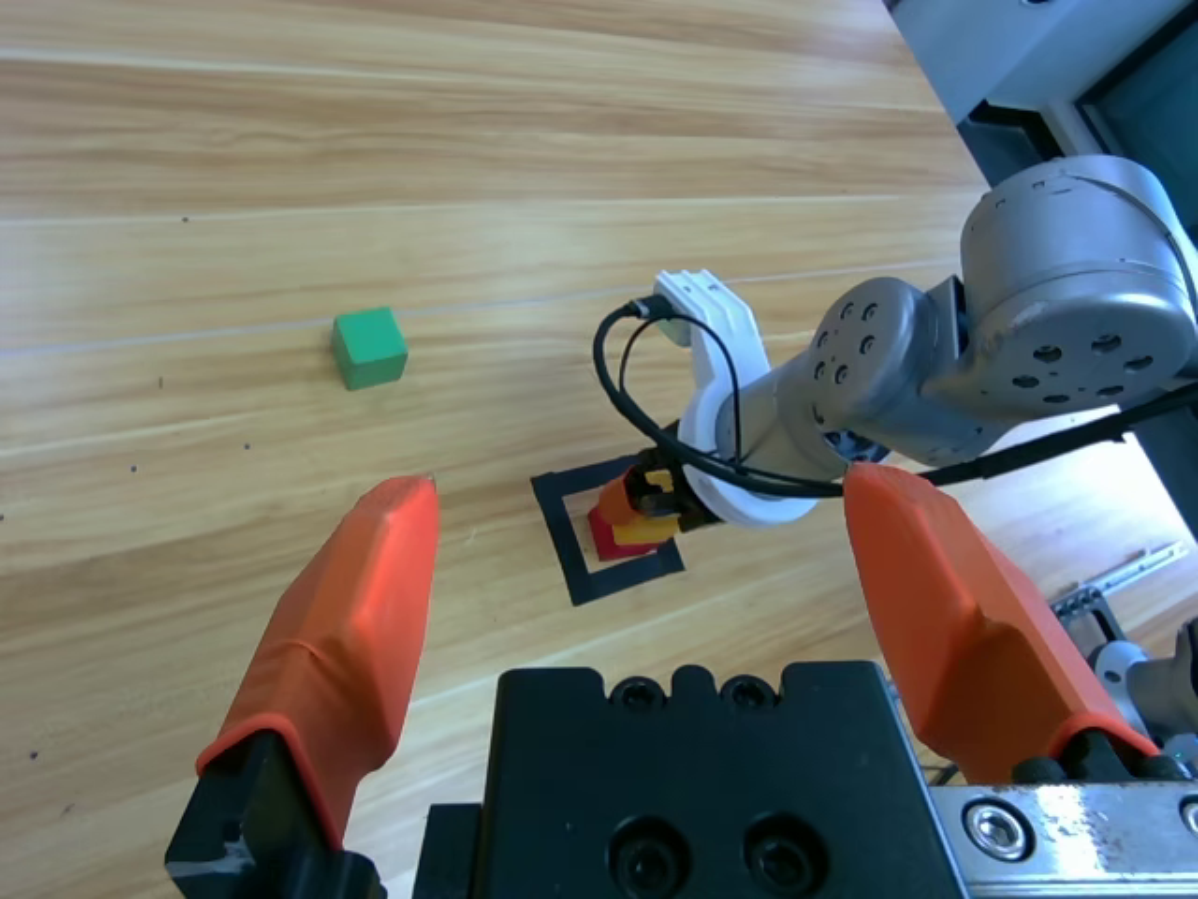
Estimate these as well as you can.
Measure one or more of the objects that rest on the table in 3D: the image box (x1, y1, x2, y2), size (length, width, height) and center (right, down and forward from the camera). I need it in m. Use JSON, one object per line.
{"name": "green cube", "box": [333, 307, 408, 390], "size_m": [0.044, 0.042, 0.041], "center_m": [-0.167, -0.070, 0.529]}

